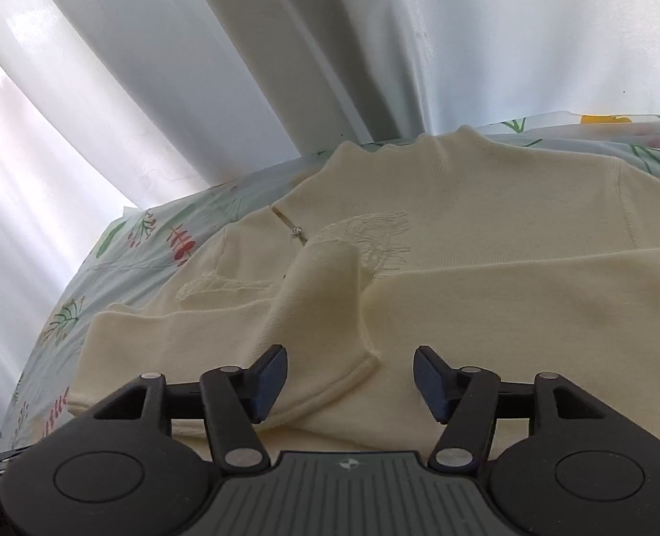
Compute the depth of the spot at pixel x=414, y=206 in camera coordinates. Round it. Use a full sentence. -> The distance between the lens and the spot at pixel x=414, y=206 is 24 cm.
I'd like to know the distance between the spot at pixel x=414, y=206 and the spot at pixel x=391, y=134. Round it. Use a full sentence. -> The estimated distance from the spot at pixel x=391, y=134 to the spot at pixel x=414, y=206 is 14 cm.
Is the spot at pixel x=546, y=214 at less than 9 cm from the camera? True or false? -> false
Find which of the spot at pixel x=133, y=328 and the spot at pixel x=391, y=134 lies farther from the camera. Use a full sentence. -> Of the spot at pixel x=133, y=328 and the spot at pixel x=391, y=134, the one farther from the camera is the spot at pixel x=391, y=134.
Which of the spot at pixel x=549, y=293 or the spot at pixel x=135, y=261 is the shorter distance from the camera? Use a full sentence. -> Of the spot at pixel x=549, y=293 and the spot at pixel x=135, y=261, the lower depth value goes to the spot at pixel x=549, y=293.
